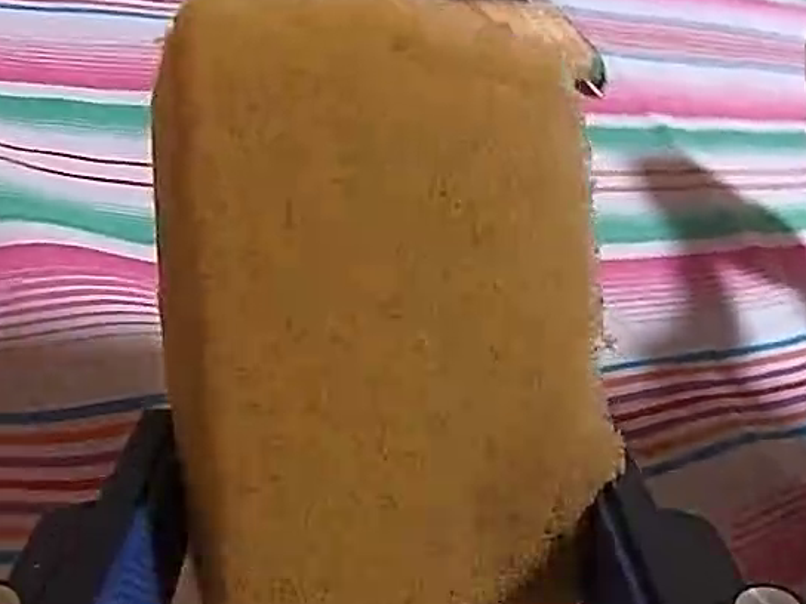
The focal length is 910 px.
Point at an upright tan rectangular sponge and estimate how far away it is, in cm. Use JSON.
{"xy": [378, 330], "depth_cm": 9.9}
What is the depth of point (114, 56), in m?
0.262
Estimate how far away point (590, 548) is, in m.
0.098
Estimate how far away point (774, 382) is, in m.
0.242
